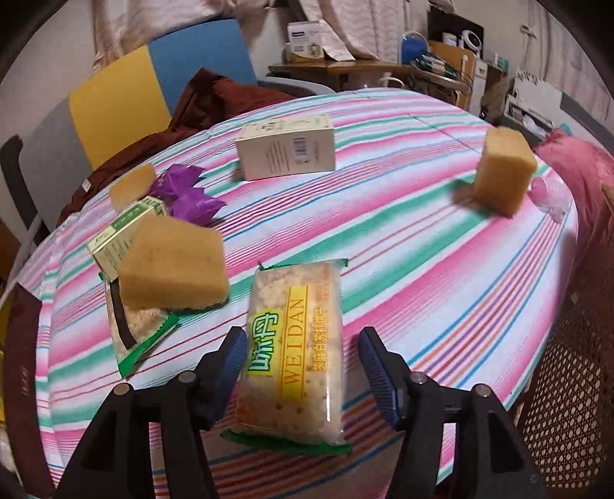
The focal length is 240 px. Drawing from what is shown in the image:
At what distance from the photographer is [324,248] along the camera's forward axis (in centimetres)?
16.8

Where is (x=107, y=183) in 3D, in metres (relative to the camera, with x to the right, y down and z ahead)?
(-0.639, -0.279, 0.543)

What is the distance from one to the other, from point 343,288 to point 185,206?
5.63 inches

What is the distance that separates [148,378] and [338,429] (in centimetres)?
12.4

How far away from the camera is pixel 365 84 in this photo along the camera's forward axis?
79.0 centimetres

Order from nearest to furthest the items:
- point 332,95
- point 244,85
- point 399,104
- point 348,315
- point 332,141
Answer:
1. point 348,315
2. point 332,141
3. point 399,104
4. point 332,95
5. point 244,85

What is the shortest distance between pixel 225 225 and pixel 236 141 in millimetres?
87

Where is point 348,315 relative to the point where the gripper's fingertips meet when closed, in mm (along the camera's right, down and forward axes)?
(27, -9, 6)

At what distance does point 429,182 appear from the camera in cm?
20.5

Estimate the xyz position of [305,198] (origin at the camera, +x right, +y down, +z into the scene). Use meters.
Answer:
(0.004, -0.063, 0.206)

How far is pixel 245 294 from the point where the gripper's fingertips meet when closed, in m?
0.049

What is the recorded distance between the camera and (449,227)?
0.167m

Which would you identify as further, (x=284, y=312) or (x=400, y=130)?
(x=400, y=130)

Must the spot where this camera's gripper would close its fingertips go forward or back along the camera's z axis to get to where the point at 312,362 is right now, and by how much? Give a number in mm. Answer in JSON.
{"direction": "back", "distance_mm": 32}

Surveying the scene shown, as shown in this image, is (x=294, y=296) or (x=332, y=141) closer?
(x=294, y=296)

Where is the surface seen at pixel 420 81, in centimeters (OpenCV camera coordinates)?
(80.9, -126.4, 106.1)

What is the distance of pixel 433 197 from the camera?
19.0 centimetres

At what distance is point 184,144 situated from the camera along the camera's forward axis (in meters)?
0.341

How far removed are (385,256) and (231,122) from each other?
0.387 meters

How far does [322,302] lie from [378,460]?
91 mm

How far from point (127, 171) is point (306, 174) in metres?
0.723

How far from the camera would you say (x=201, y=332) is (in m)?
0.139

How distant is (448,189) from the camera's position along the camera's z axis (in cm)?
19.7

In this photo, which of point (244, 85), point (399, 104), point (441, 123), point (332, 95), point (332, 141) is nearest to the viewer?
point (332, 141)

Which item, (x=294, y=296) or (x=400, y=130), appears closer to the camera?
(x=294, y=296)

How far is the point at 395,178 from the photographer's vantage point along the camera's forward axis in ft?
0.693

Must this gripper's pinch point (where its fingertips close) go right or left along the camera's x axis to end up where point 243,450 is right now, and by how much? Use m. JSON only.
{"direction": "left", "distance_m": 0.032}
